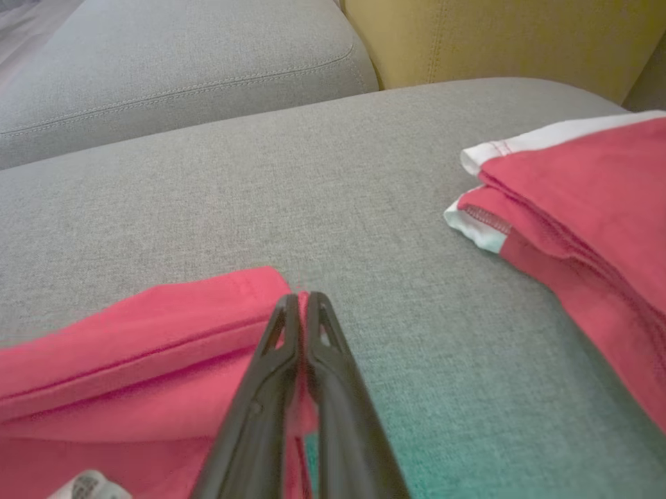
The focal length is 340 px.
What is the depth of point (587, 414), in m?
0.115
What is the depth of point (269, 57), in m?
0.420
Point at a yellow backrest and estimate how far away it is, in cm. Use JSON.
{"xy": [577, 42], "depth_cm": 35.0}
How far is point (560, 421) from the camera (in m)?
0.115
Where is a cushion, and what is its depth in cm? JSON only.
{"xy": [151, 66], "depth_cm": 42.7}
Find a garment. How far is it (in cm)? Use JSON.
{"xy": [611, 202], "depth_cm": 11.7}
